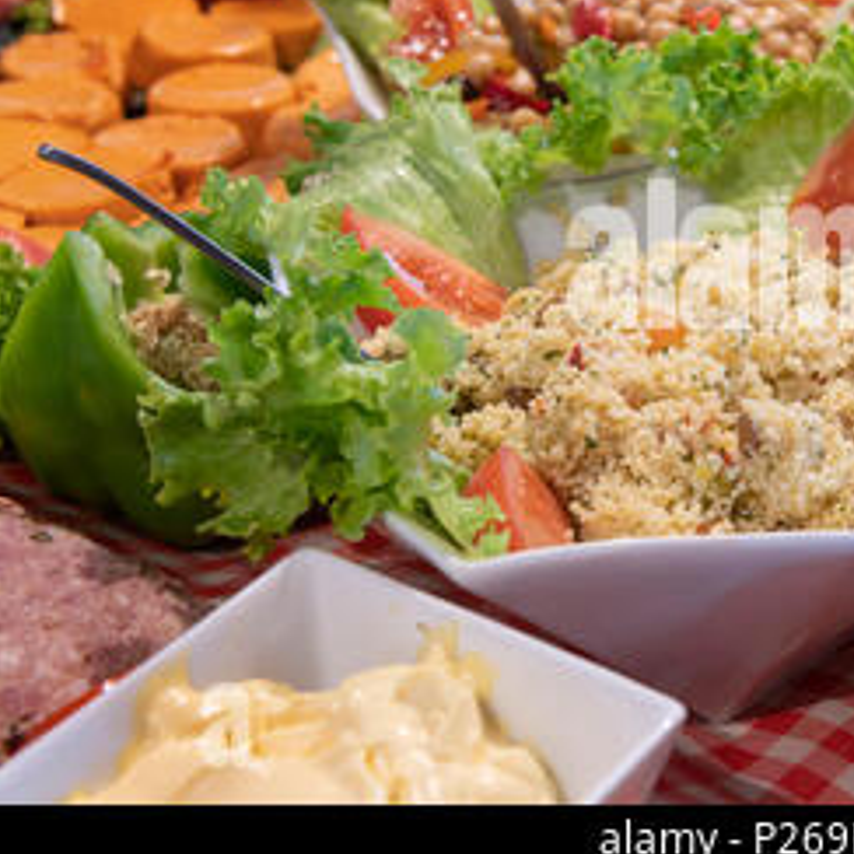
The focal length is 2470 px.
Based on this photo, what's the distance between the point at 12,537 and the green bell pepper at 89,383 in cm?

5.4 centimetres

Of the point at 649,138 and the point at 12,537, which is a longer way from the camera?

the point at 649,138

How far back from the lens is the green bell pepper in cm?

73.1 centimetres

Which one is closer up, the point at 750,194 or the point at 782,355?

the point at 782,355

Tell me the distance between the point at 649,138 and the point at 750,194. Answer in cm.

4.0 centimetres

